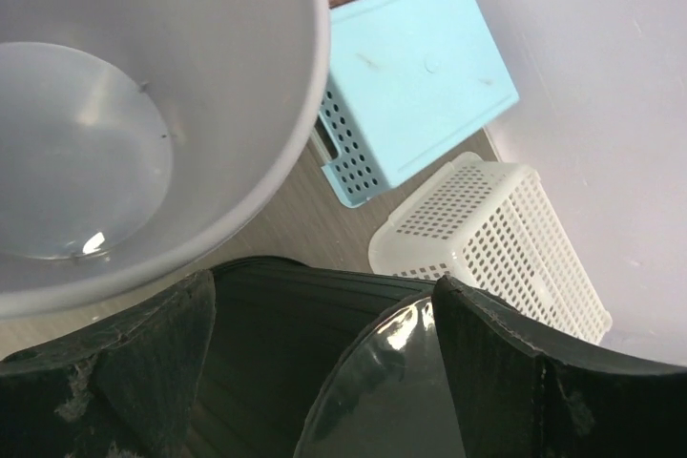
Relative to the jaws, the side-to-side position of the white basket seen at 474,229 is 164 mm right.
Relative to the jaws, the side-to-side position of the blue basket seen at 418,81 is 103 mm right.
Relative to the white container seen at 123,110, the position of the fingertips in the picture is lower.
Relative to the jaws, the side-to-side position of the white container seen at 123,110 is 193 mm left.
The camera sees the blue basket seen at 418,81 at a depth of 464 mm.
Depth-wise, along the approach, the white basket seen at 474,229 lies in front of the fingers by 217 mm.
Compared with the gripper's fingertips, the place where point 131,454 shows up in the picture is lower.
